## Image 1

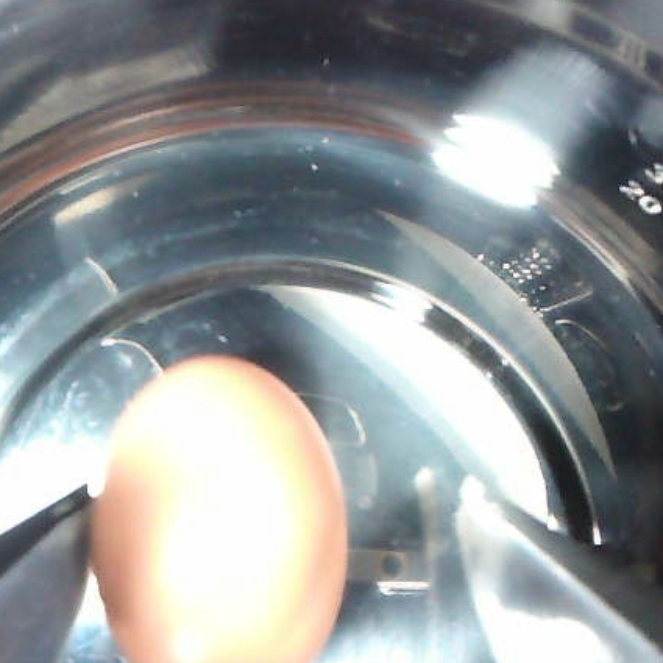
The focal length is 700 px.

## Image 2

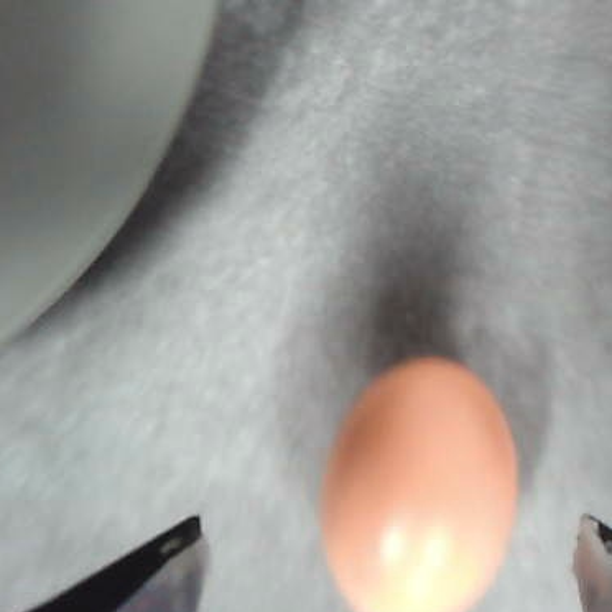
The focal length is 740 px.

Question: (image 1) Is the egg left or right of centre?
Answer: Left

